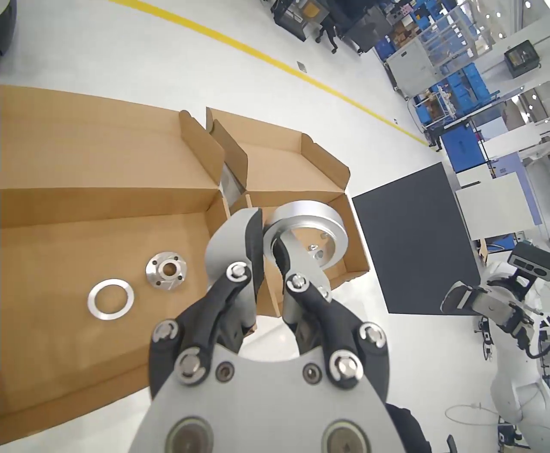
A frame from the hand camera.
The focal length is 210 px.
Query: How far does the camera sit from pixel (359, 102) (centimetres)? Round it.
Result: Roughly 308 cm from the viewpoint.
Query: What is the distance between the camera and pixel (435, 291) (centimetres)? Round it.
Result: It's roughly 102 cm from the lens.
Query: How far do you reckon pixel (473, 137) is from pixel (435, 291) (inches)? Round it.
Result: Best guess: 254 in.
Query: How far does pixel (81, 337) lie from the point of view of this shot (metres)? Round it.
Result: 0.23 m from the camera.
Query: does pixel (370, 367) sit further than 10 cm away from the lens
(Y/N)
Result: N
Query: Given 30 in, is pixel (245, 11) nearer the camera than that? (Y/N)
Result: N
